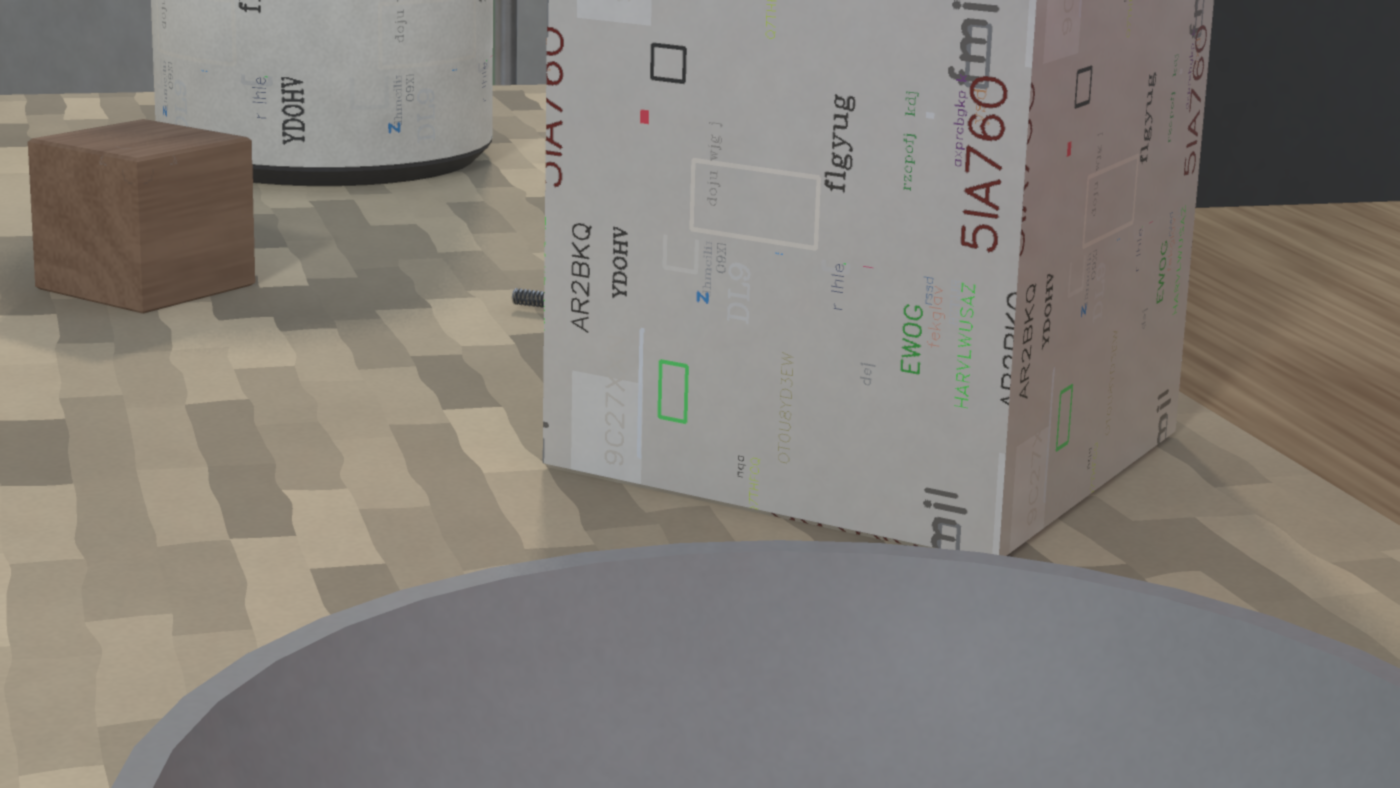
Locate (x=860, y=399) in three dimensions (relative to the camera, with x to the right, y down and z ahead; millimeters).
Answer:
(20, 1, 304)

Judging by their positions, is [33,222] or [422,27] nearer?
[33,222]

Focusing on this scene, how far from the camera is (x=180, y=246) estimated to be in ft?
1.337

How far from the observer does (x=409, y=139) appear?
1.665ft

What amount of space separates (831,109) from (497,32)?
4.807 ft

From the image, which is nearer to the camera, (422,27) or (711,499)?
(711,499)

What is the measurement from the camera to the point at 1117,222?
1.038ft

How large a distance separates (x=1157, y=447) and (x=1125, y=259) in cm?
3.9

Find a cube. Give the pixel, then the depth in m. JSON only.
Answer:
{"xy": [142, 214], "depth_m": 0.399}

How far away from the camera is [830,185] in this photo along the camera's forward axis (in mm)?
299

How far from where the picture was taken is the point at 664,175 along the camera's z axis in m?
0.310

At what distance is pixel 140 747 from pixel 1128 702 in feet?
0.289

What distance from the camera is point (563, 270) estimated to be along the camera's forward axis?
322 millimetres

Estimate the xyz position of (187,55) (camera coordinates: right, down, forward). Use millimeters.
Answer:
(-108, -71, 504)

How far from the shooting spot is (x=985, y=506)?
29.8 cm

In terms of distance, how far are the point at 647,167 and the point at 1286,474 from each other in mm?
102

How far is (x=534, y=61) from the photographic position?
3265 millimetres

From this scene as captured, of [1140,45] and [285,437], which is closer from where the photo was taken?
[1140,45]
